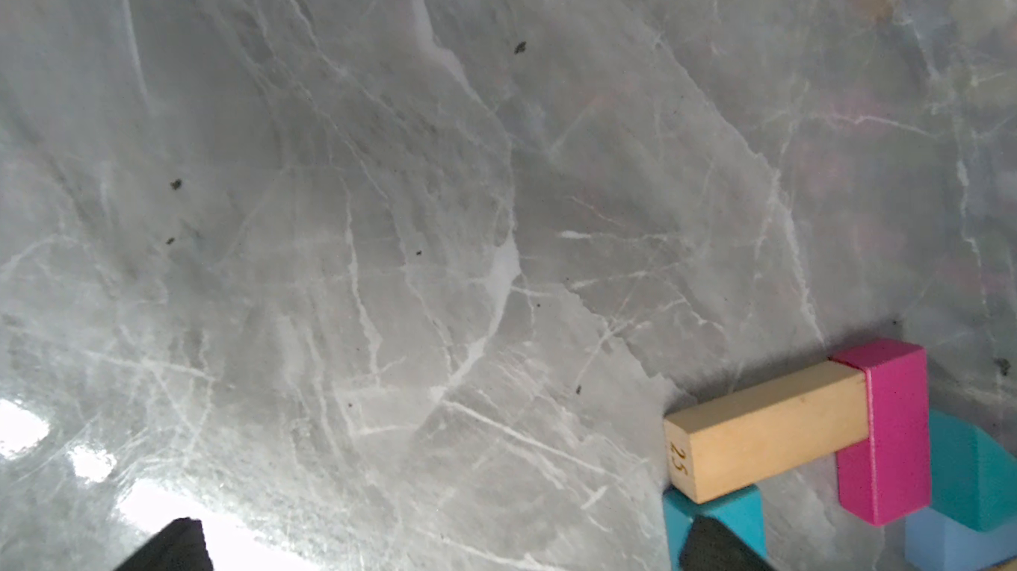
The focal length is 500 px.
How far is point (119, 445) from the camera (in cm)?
13.6
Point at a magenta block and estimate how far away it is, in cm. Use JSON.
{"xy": [883, 469], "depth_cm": 18.8}
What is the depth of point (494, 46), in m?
0.151
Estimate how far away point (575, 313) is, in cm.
16.6
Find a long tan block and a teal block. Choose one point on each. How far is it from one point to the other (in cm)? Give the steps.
Long tan block: at (784, 422), depth ≈ 17.5 cm
Teal block: at (988, 487), depth ≈ 18.2 cm
Offset in the image plane ≈ 8.2 cm
Depth offset = 18.2 - 17.5 = 0.7 cm
Total distance = √(offset in the image plane² + depth offset²) = √(8.2² + 0.7²) = 8.2 cm
